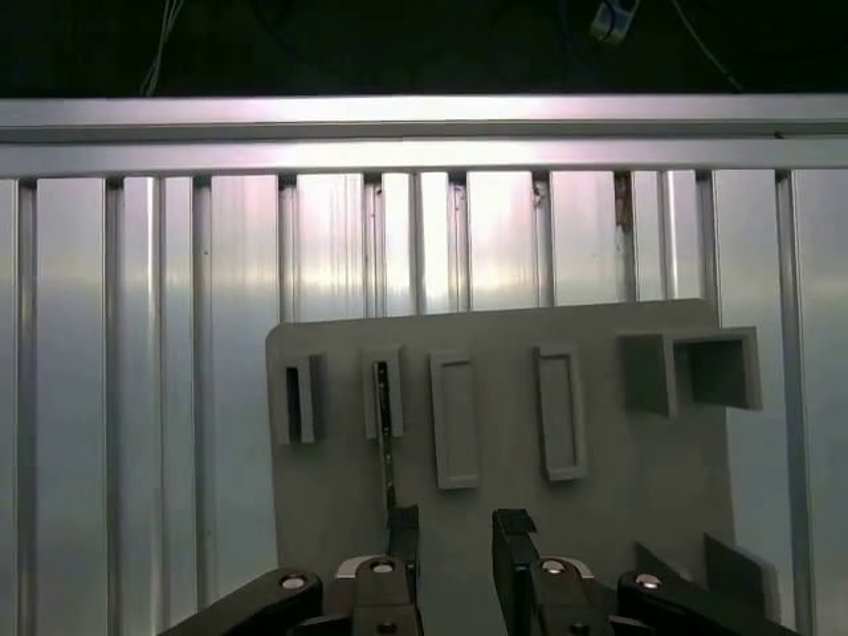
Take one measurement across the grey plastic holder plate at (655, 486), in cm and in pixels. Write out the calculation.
True size: about 20.6 cm
Edges: (275, 486), (726, 458)
Size in pixels = sqrt((726 - 275)^2 + (486 - 458)^2) = 452 px
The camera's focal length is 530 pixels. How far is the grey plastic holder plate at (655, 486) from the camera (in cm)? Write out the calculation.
Depth = focal length * true size / size in pixels = 530 * 20.6 / 452 = 24.2 cm
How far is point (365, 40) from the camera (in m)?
1.072
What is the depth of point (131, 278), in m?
0.242
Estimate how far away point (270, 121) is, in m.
0.245
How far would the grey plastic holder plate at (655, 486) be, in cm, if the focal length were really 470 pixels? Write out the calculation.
Depth = focal length * true size / size in pixels = 470 * 20.6 / 452 = 21.4 cm
